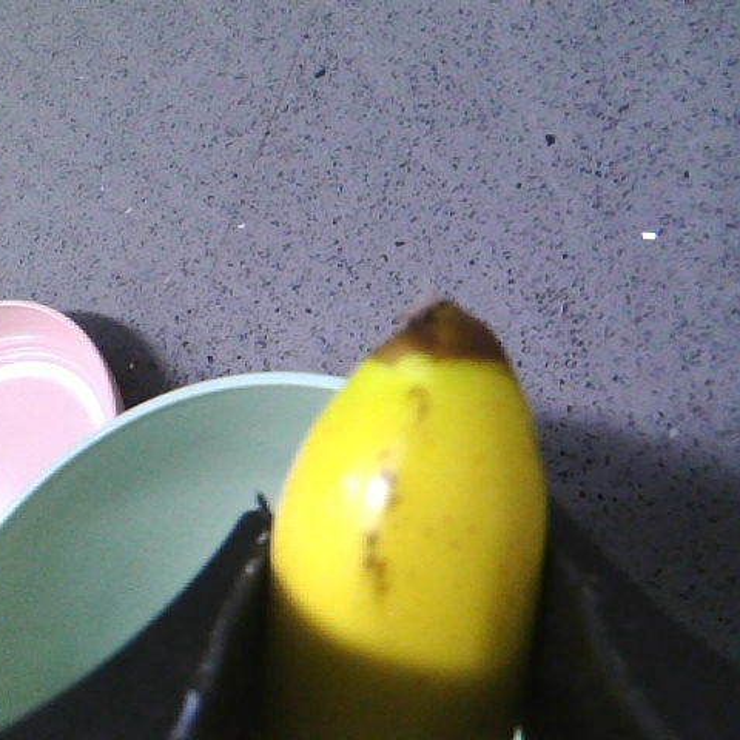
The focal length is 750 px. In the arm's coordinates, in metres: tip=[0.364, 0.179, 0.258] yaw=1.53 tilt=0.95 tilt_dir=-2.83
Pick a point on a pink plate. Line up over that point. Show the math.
Pink plate: at (3, 384)
Spot straight below the gripper: (381, 559)
Error right in the picture ≈ -0.248 m
Error up in the picture ≈ 0.139 m
Picture right, in the arm's axes = (cos(yaw), sin(yaw)) = (cos(1.53), sin(1.53)) = (0.041, 0.999)
Picture up, in the arm's axes = (-sin(yaw), cos(yaw)) = (-0.999, 0.041)
Move = error right × picture right + error up × picture up = -0.248 × (0.041, 0.999) + 0.139 × (-0.999, 0.041) = (-0.149, -0.242) m
Goal = tip + move = (0.364, 0.179) + (-0.149, -0.242) = (0.215, -0.063) m
Length of the move = √((-0.149)² + (-0.242)²) = 0.284 m
Lined up to begin with (within 0.02 m)? 0.284 ≥ 0.02, so no
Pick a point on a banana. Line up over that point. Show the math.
Banana: at (410, 528)
Spot straight below the gripper: (381, 559)
Error right in the picture ≈ 0.018 m
Error up in the picture ≈ -0.006 m (as if seen from straight overhead; perspective puts the point's pixel above the landing spot)
Picture right, in the arm's axes = (cos(yaw), sin(yaw)) = (cos(1.53), sin(1.53)) = (0.041, 0.999)
Picture up, in the arm's axes = (-sin(yaw), cos(yaw)) = (-0.999, 0.041)
Move = error right × picture right + error up × picture up = 0.018 × (0.041, 0.999) + (-0.006) × (-0.999, 0.041) = (0.007, 0.018) m
Goal = tip + move = (0.364, 0.179) + (0.007, 0.018) = (0.371, 0.197) m
Length of the move = √(0.007² + 0.018²) = 0.019 m
Lined up to begin with (within 0.02 m)? 0.019 < 0.02, so yes
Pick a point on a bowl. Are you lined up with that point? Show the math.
Bowl: at (110, 535)
Spot straight below the gripper: (381, 559)
Error right in the picture ≈ -0.112 m
Error up in the picture ≈ 0.033 m
Picture right, in the arm's axes = (cos(yaw), sin(yaw)) = (cos(1.53), sin(1.53)) = (0.041, 0.999)
Picture up, in the arm's axes = (-sin(yaw), cos(yaw)) = (-0.999, 0.041)
Move = error right × picture right + error up × picture up = -0.112 × (0.041, 0.999) + 0.033 × (-0.999, 0.041) = (-0.038, -0.111) m
Goal = tip + move = (0.364, 0.179) + (-0.038, -0.111) = (0.326, 0.068) m
Length of the move = √((-0.038)² + (-0.111)²) = 0.117 m
Lined up (within 0.02 m)? 0.117 ≥ 0.02, so no
